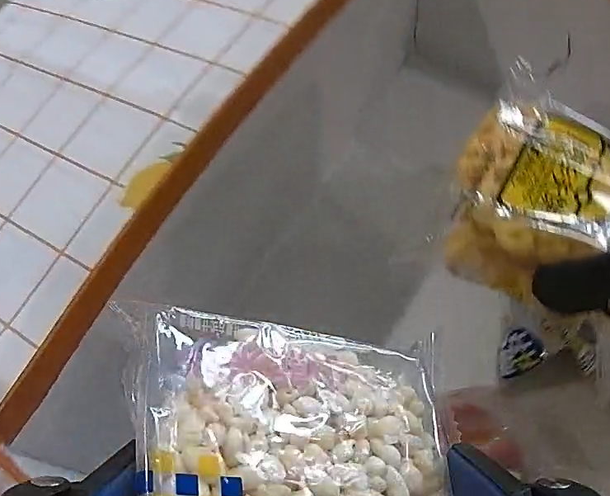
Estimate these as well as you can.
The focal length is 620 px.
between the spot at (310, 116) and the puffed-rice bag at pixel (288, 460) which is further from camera the spot at (310, 116)
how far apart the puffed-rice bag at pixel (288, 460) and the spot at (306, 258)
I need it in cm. 18.6 centimetres
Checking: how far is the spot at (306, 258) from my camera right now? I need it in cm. 30.9 centimetres
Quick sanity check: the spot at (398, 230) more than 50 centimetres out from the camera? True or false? false
